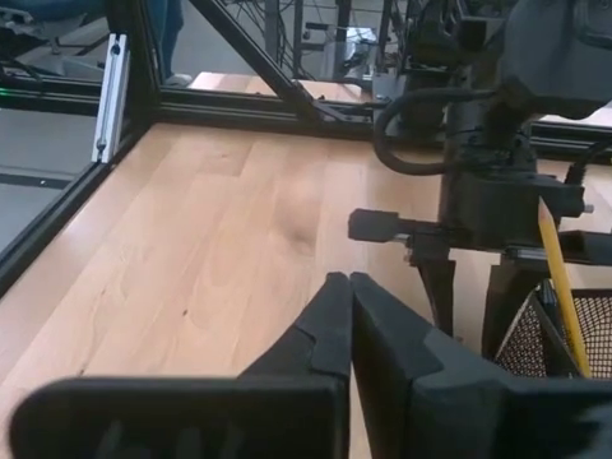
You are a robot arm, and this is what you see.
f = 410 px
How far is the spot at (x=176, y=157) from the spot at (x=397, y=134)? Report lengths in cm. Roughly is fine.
Approximately 27 cm.
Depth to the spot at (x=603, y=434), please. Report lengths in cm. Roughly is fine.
Approximately 3 cm.
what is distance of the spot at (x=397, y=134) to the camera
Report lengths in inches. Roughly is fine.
Approximately 20 in.
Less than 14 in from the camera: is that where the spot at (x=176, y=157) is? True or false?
False.
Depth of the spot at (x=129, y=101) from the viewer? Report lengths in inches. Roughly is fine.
Approximately 20 in.
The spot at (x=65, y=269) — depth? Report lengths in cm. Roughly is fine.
Approximately 34 cm.
